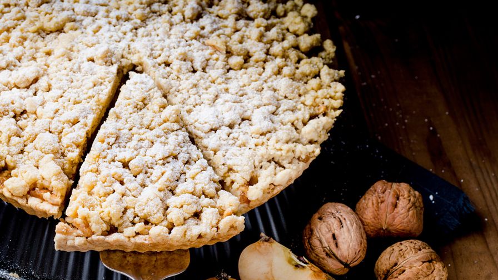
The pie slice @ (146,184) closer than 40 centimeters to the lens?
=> no
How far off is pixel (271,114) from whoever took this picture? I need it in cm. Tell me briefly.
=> The distance from the camera to pixel (271,114) is 57.4 centimeters.
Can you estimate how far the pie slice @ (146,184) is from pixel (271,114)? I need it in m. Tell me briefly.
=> The real-world distance between pixel (271,114) and the pie slice @ (146,184) is approximately 0.092 meters.
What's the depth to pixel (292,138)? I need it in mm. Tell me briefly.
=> From where the picture was taken, pixel (292,138) is about 567 millimeters away.
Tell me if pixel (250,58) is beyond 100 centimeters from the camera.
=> no
